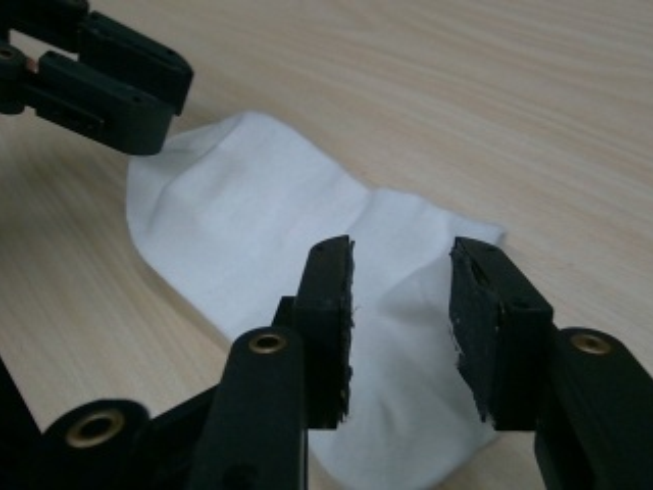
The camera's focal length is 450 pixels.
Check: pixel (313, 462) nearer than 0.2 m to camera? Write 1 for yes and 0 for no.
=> 1
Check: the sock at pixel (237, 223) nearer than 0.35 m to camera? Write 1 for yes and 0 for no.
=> 1
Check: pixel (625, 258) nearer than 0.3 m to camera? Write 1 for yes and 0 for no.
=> 1
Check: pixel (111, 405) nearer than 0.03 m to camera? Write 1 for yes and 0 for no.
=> 0
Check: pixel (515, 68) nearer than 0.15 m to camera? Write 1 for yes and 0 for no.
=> 0
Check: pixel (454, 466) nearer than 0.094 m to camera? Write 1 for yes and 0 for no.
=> 0
